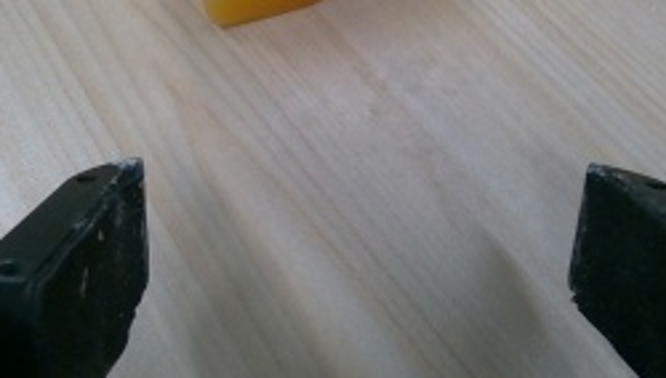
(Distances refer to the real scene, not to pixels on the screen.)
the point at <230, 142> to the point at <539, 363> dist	3 inches
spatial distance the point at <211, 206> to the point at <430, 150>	2 inches
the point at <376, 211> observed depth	5 inches
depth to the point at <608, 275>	3 inches
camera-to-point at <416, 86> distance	5 inches
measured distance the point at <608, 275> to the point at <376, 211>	2 inches
